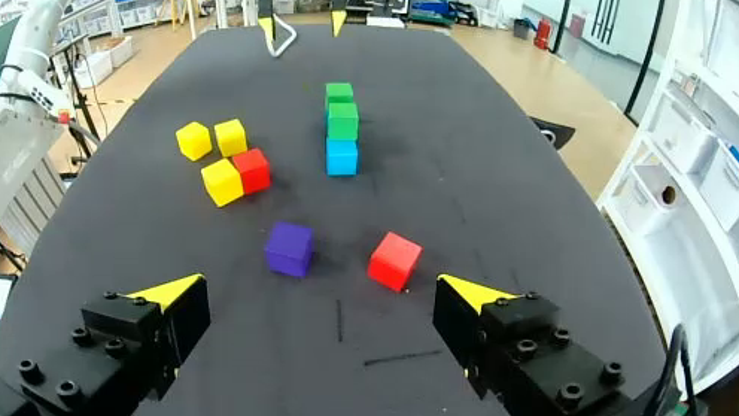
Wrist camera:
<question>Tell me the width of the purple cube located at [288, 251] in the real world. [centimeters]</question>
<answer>3.5</answer>
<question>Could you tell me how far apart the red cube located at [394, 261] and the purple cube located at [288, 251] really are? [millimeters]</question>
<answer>78</answer>
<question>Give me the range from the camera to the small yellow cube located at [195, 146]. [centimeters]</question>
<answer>34.2</answer>
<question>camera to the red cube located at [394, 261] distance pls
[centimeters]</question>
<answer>22.0</answer>
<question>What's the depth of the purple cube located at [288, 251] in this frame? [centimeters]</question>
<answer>22.7</answer>
